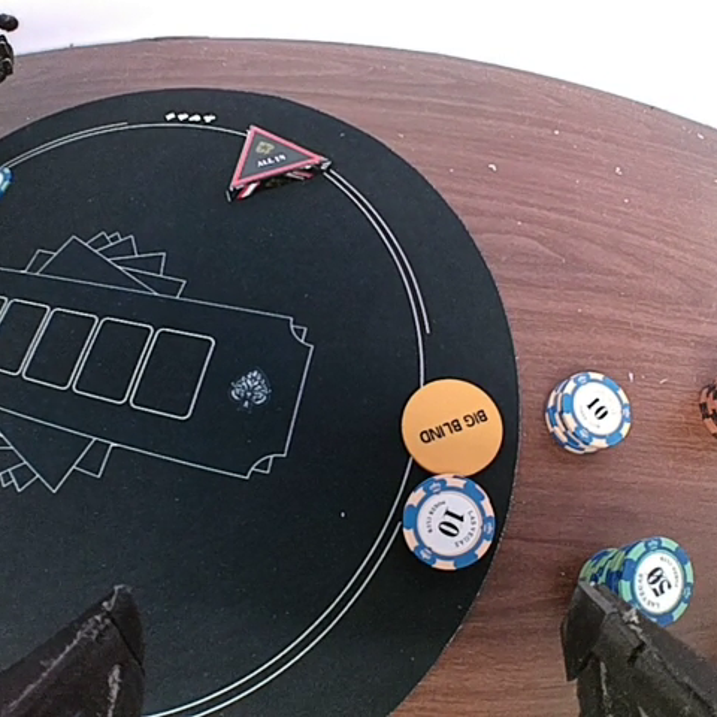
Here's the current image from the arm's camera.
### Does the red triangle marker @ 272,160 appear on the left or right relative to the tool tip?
Confirmed: left.

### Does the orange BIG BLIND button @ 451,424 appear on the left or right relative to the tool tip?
Confirmed: right.

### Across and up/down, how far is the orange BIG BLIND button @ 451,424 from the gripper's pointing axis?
It's 0.045 m to the right and 0.037 m down.

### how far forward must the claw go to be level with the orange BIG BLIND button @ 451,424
About 0.138 m, forward only.

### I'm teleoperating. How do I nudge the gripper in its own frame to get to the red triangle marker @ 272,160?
Measured from the fingertips in gripper coordinates, the red triangle marker @ 272,160 lies 0.053 m to the left, 0.078 m up and 0.267 m forward.

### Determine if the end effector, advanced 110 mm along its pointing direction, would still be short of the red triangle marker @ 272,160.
Yes

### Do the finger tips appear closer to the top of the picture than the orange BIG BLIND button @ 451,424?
No.

